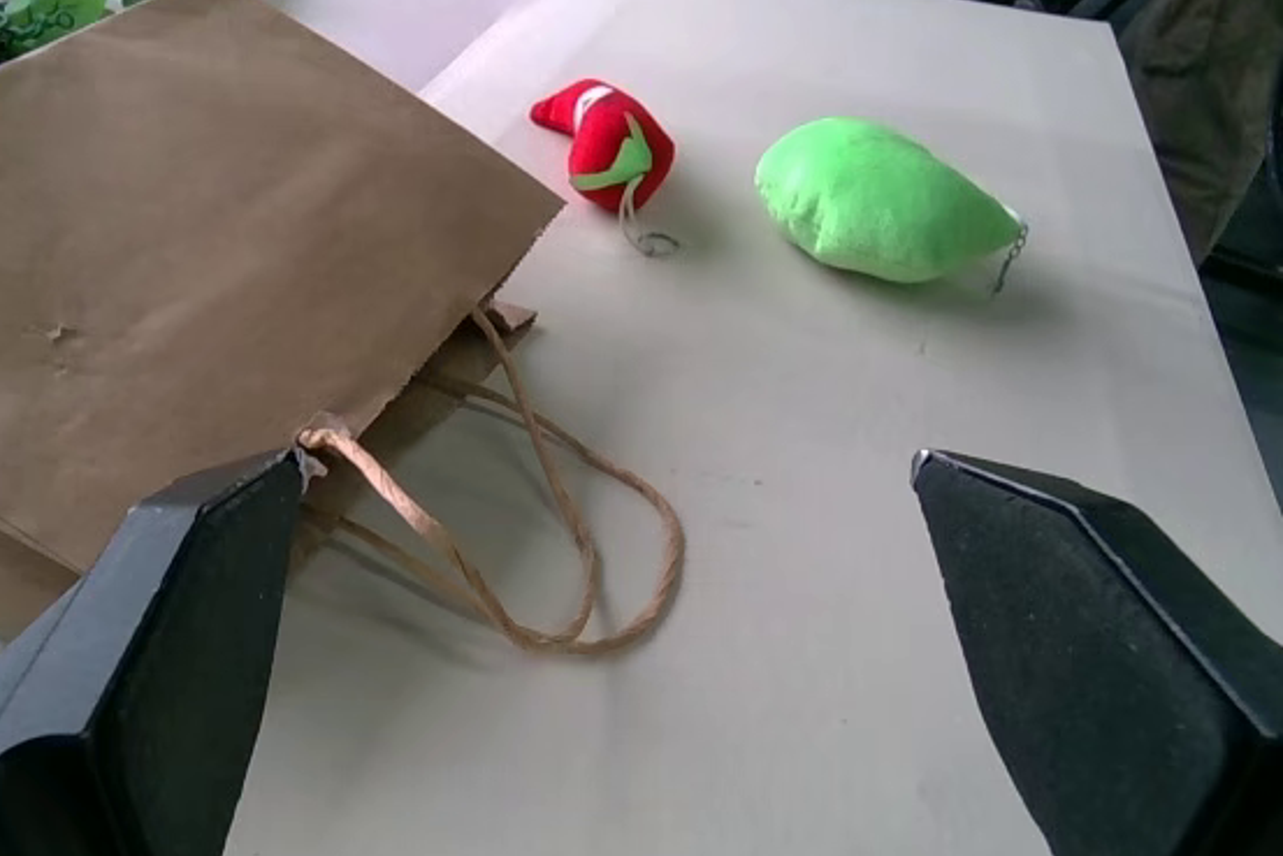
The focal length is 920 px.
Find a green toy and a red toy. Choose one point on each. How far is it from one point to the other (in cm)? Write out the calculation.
Green toy: at (878, 198), depth ≈ 35.5 cm
Red toy: at (606, 138), depth ≈ 38.6 cm
Offset across the image ≈ 10.8 cm
Depth offset = 38.6 - 35.5 = 3.1 cm
Distance = √(offset across the image² + depth offset²) = √(10.8² + 3.1²) = 11.2 cm
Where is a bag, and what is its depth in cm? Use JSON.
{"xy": [124, 316], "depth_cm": 24.5}
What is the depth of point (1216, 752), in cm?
6.1
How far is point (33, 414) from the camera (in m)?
0.23
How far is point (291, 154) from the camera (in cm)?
29.2
